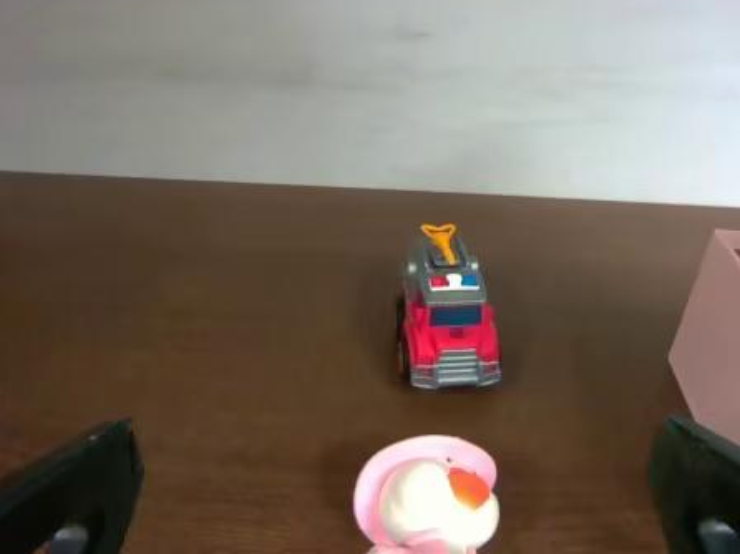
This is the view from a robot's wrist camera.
camera range to the red toy truck (cm) = 34
the red toy truck sideways distance from gripper (cm; positive means right) = 3
